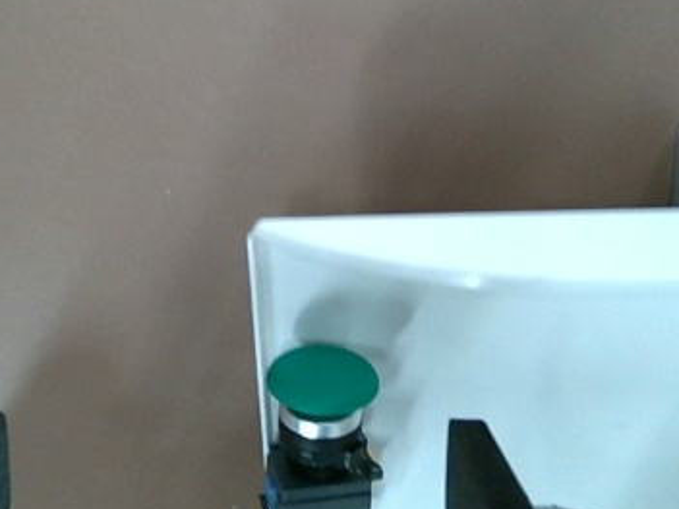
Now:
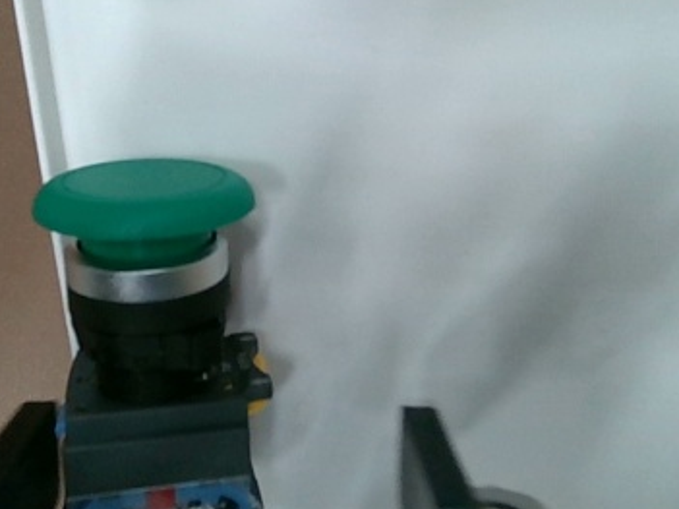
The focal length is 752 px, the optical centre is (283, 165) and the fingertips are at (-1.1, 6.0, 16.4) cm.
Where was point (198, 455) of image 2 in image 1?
out of view
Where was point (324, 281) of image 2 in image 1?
[408, 406]
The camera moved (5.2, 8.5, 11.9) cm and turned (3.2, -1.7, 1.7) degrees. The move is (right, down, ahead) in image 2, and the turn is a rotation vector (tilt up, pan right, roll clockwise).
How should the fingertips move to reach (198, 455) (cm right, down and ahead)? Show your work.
Match in image 1: out of view, so can't triangulate
Depth by eye ≈ 13.9 cm
Right of the camera = (x - centre x) × depth / focal length = (198 - 283) × 13.9 / 752 = -1.6 cm
Down from the camera = (y - centre y) × depth / focal length = (455 - 165) × 13.9 / 752 = 5.4 cm
Offset = (right, down, depth) - fingertips = (-1.6, 5.4, 13.9) - (-1.1, 6.0, 16.4) = (-0.5, -0.6, -2.5) cm
Is that point where the fingertips would close? yes
